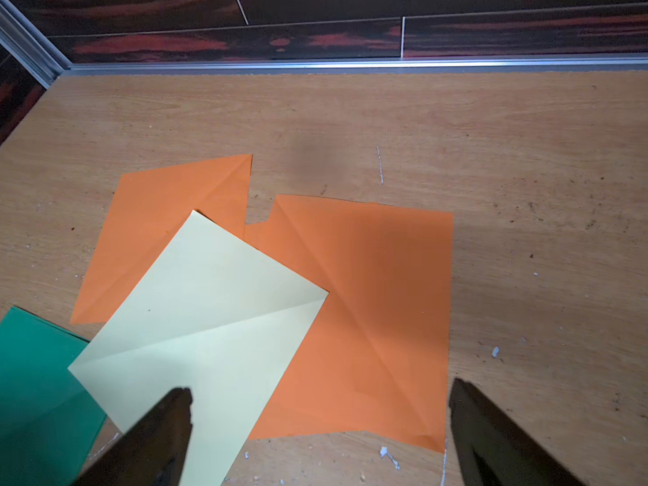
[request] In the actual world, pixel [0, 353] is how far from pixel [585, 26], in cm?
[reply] approximately 74 cm
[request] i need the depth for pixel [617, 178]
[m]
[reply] approximately 0.29 m
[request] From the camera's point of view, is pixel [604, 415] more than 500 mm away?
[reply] no
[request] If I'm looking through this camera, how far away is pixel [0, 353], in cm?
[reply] approximately 31 cm
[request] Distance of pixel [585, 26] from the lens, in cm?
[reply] approximately 35 cm
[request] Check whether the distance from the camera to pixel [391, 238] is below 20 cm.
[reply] no
